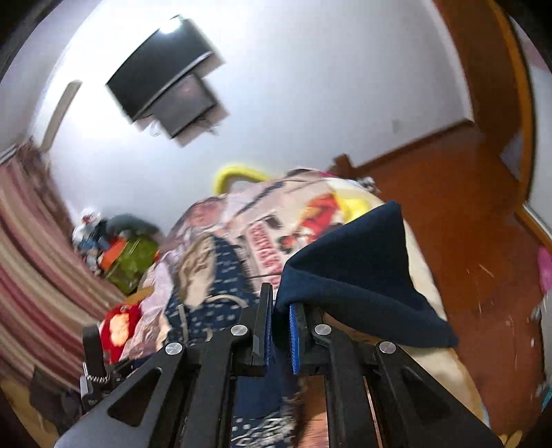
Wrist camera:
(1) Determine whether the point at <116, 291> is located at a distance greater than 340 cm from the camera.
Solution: no
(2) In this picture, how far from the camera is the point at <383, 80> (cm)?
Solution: 104.5 cm
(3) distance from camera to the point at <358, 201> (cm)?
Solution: 45.3 cm
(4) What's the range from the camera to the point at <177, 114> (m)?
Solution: 1.093 m
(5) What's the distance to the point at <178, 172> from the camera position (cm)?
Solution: 141.7 cm
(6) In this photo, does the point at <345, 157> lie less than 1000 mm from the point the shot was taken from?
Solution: yes
